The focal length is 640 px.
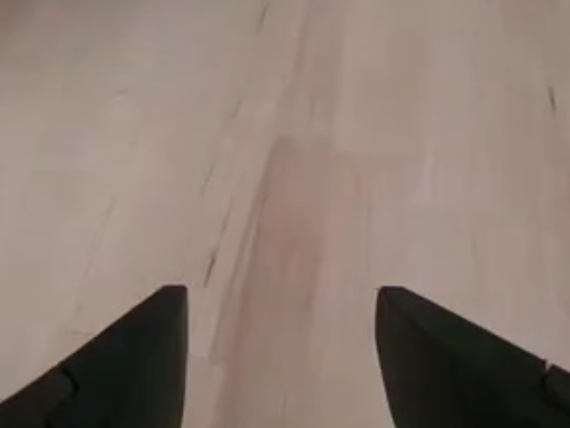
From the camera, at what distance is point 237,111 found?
0.201 metres

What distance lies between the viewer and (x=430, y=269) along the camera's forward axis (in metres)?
0.186

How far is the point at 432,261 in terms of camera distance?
18.7 cm

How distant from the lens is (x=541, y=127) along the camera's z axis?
21.4cm

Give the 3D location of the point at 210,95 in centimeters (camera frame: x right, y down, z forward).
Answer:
(-2.4, -3.8, 20.2)

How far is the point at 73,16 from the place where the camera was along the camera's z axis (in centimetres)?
20.9

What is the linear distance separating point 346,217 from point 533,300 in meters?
0.057

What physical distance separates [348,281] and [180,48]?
0.310ft

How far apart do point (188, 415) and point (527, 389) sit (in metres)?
0.106

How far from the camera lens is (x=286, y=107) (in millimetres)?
204

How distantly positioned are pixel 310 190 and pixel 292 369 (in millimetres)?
54

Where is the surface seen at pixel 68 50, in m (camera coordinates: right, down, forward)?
(-0.071, -0.054, 0.203)

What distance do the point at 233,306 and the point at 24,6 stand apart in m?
0.126

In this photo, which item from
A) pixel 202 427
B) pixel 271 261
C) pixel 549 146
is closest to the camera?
pixel 202 427

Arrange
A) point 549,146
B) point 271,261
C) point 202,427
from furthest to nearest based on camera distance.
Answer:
point 549,146 > point 271,261 > point 202,427

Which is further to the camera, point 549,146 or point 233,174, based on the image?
point 549,146

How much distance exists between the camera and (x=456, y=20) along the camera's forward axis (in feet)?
0.756

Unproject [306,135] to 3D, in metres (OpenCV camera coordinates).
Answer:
(0.006, -0.025, 0.200)

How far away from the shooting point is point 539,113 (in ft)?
0.711

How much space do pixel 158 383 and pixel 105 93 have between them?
137 mm

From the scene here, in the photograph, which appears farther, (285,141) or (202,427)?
(285,141)

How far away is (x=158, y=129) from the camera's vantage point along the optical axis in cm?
19.4
